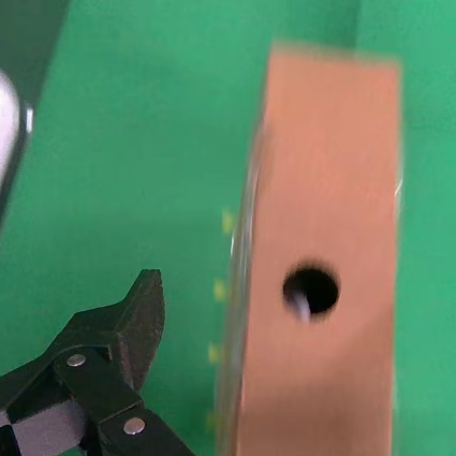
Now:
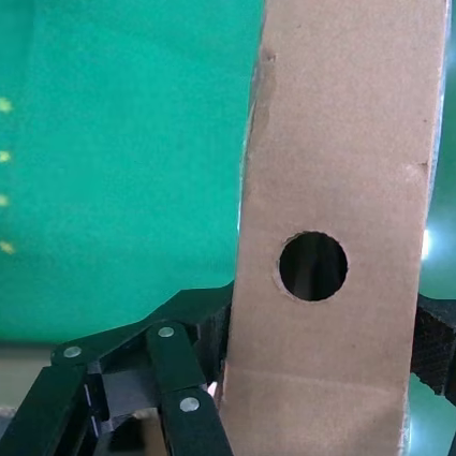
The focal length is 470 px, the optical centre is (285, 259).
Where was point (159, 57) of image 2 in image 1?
out of view
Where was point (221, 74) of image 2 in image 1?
out of view
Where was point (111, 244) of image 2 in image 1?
[413, 413]
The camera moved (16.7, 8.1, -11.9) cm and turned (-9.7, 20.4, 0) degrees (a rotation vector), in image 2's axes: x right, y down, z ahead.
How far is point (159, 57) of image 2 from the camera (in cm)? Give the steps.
In image 1: out of view, so can't triangulate
Estimated depth ≈ 58.2 cm
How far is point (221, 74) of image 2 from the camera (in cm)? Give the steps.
In image 1: out of view, so can't triangulate
Estimated depth ≈ 61.5 cm
